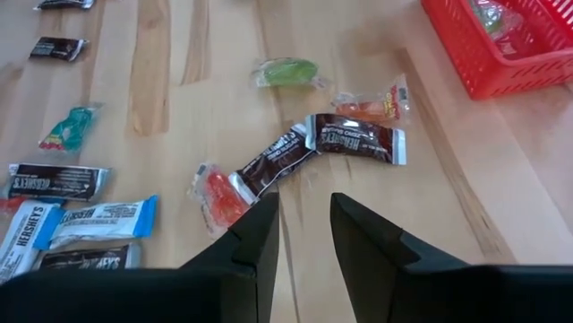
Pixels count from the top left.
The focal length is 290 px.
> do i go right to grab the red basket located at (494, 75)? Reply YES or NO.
YES
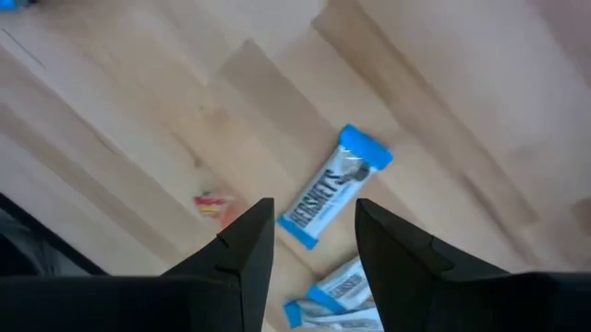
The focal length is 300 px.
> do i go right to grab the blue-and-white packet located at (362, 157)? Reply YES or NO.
YES
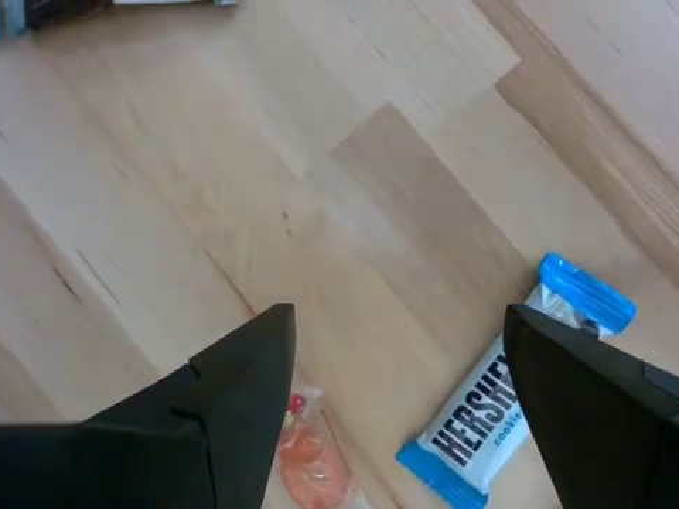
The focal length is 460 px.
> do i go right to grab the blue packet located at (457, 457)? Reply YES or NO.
YES
